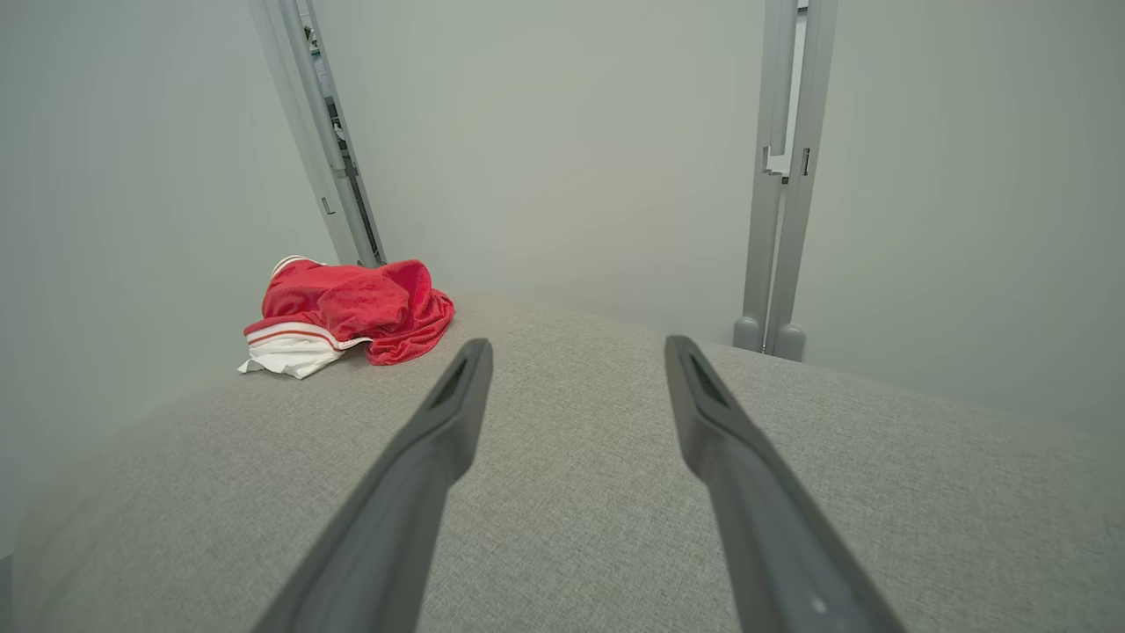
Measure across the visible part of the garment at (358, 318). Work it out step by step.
Actual span ≈ 21.9 cm
Edge pixels: (263, 315), (449, 322)
Span in pixels = √((449 − 263)² + (322 − 315)²) = 186 px
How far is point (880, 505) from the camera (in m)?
0.24
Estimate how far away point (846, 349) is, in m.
0.65
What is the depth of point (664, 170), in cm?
69.8
